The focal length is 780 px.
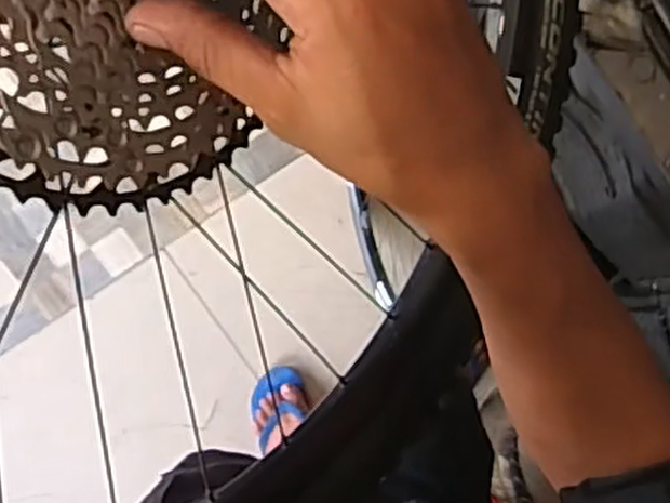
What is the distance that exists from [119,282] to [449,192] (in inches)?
49.20

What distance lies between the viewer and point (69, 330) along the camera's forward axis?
1426 millimetres

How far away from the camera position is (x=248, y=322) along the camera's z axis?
4.649 feet

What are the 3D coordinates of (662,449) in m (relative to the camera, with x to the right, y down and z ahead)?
(0.166, 0.100, 0.365)

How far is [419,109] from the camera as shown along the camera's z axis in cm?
26.4

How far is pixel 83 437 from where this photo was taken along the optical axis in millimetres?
1442

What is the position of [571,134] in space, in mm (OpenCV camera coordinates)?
(229, -112, 738)

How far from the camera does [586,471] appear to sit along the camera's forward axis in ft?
1.260

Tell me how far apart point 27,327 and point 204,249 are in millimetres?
315

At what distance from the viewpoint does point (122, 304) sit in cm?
146.5

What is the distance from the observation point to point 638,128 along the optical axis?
0.599 m

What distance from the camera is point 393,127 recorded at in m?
0.263

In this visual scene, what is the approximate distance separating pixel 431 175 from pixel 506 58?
318 millimetres

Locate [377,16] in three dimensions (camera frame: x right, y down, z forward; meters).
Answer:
(0.015, -0.070, 0.246)

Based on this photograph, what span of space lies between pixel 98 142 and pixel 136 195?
3.2cm

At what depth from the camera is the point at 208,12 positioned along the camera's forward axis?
0.942 feet

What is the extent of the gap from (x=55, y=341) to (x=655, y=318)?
1.024m
